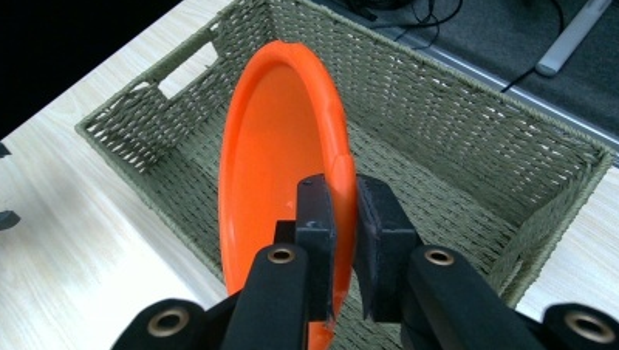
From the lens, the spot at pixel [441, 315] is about 55 mm away.
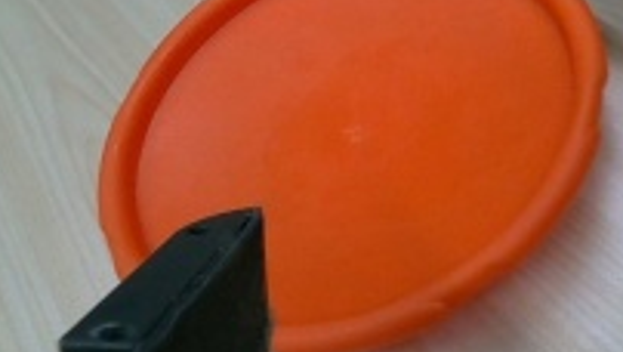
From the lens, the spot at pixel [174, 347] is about 70 mm away.
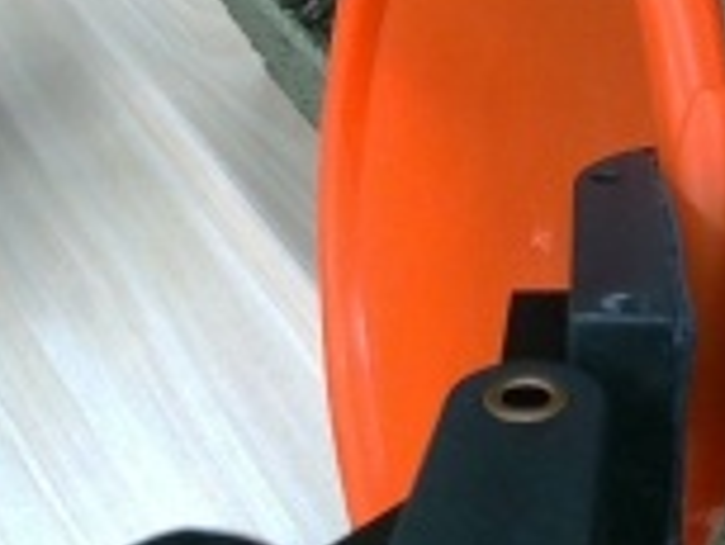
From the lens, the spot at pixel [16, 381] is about 462 mm away.
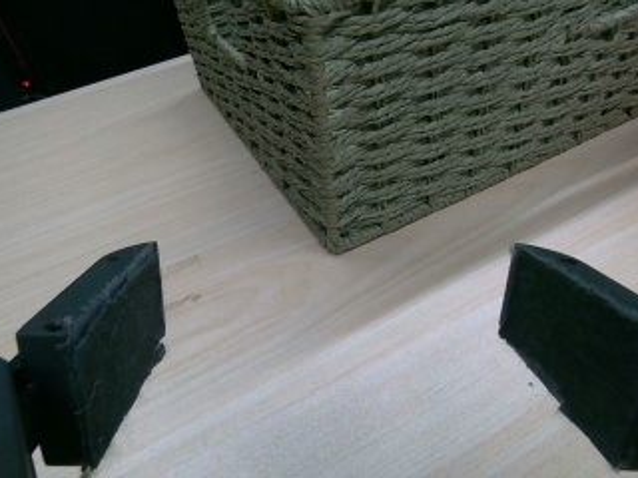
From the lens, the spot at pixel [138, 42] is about 1213 mm away.
